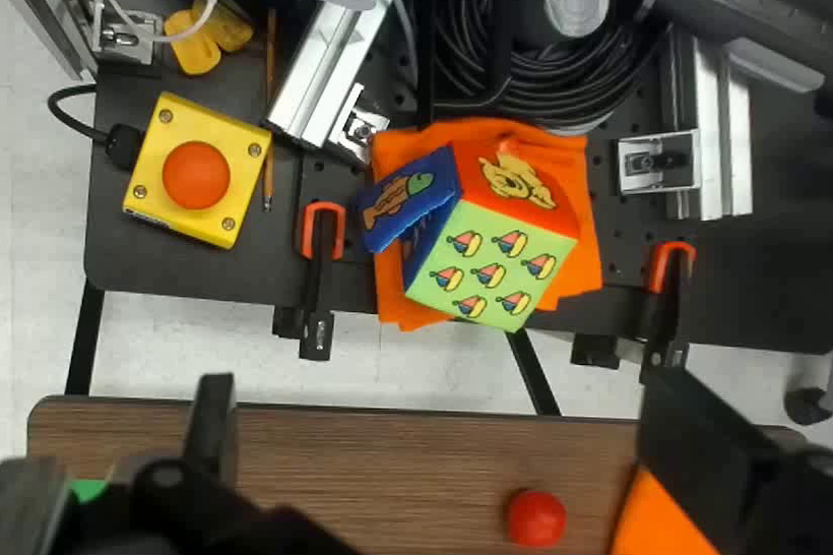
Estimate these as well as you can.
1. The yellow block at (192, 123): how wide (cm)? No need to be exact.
7 cm.
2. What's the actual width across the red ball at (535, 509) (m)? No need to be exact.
0.04 m.
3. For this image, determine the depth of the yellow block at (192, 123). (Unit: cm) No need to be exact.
41 cm.
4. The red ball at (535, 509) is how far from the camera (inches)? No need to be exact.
23 in.
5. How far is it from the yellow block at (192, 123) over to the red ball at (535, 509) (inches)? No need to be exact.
15 in.
